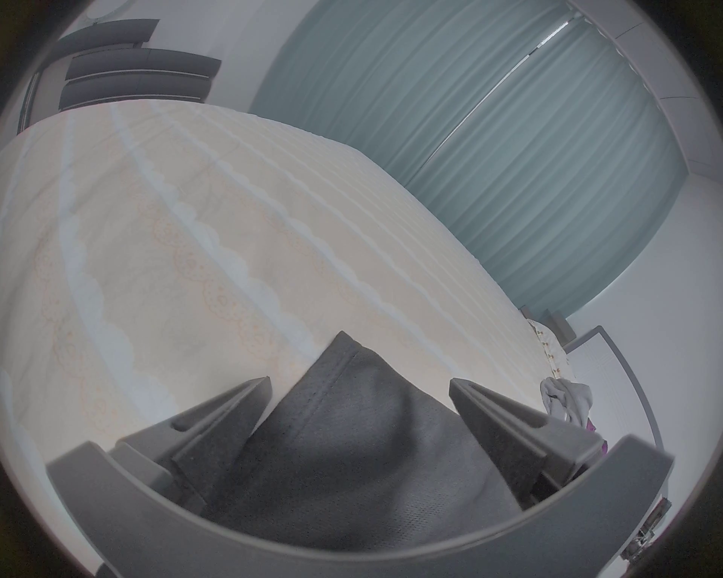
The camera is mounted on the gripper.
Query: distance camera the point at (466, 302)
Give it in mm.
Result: 336 mm
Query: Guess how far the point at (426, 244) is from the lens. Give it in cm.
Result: 40.5 cm
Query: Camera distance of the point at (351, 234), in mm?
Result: 219 mm
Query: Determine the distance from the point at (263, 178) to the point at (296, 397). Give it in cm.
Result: 21.6 cm
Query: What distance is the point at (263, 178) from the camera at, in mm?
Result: 184 mm
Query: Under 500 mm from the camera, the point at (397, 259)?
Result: Yes
